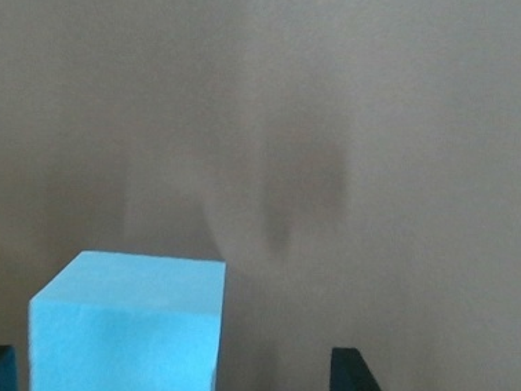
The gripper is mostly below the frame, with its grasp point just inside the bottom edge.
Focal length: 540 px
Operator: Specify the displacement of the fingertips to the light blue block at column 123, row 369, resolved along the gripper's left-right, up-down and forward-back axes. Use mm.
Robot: 14 mm to the left, 6 mm up and 7 mm back in the gripper frame.
